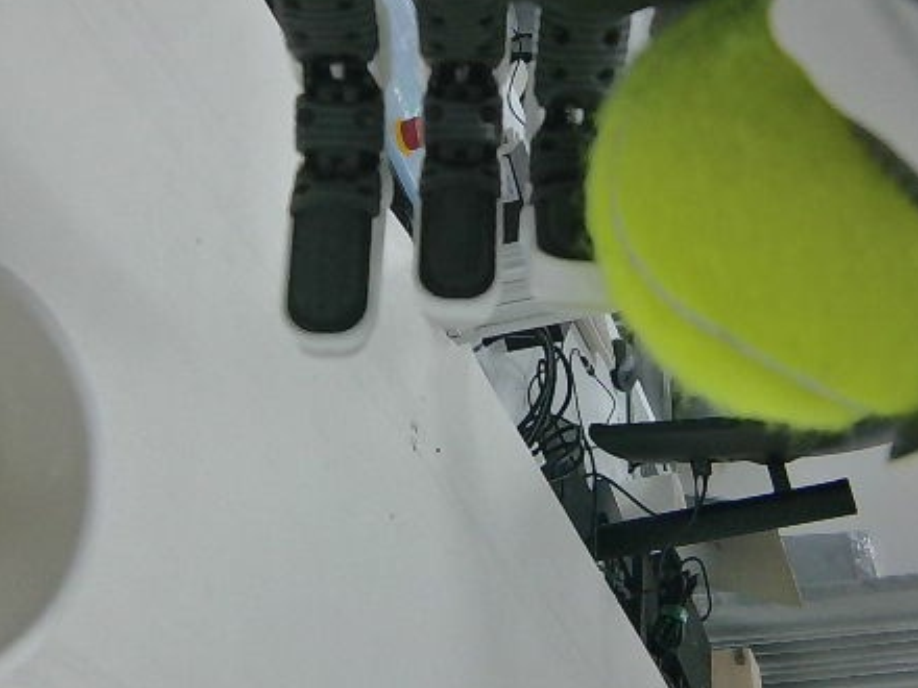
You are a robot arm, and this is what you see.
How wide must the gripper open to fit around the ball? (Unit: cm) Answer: 5.0
